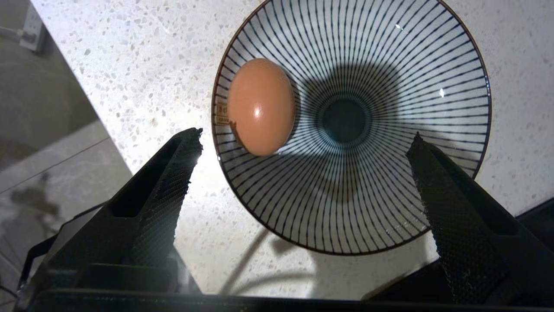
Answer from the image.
approx. length of the egg at pixel (261, 106) - 5.4 cm.
